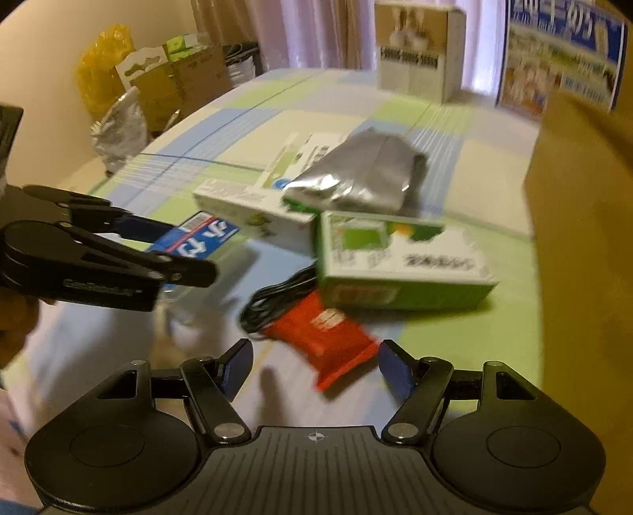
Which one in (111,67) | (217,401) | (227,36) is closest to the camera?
(217,401)

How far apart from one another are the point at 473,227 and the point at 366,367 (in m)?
0.16

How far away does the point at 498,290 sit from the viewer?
0.20 metres

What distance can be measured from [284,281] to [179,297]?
3.46 inches

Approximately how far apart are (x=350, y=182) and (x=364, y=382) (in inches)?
5.47

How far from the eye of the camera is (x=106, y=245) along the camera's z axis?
0.393 ft

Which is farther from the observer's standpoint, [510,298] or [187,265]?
[510,298]

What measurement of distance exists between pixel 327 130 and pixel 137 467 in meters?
0.41

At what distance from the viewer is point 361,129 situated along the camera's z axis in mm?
370

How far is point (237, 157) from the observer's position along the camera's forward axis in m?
0.36

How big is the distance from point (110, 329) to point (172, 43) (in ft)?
4.88

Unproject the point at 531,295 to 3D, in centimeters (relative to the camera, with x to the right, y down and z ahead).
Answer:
(17.2, 1.8, 18.9)

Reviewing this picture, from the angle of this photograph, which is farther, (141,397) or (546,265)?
(546,265)

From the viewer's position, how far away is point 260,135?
1.284 feet

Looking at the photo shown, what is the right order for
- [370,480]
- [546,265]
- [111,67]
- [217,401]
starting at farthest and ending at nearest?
[111,67] → [546,265] → [217,401] → [370,480]

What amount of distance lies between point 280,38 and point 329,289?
64.41 inches

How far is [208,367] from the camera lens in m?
0.09

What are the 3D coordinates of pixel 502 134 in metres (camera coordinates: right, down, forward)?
(0.286, -0.210, 0.347)

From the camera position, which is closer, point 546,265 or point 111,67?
point 546,265

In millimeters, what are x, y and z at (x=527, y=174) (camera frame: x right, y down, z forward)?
(234, -108, 250)

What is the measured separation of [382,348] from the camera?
12.7cm

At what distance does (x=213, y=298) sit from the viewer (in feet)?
0.72

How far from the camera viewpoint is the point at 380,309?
183 millimetres
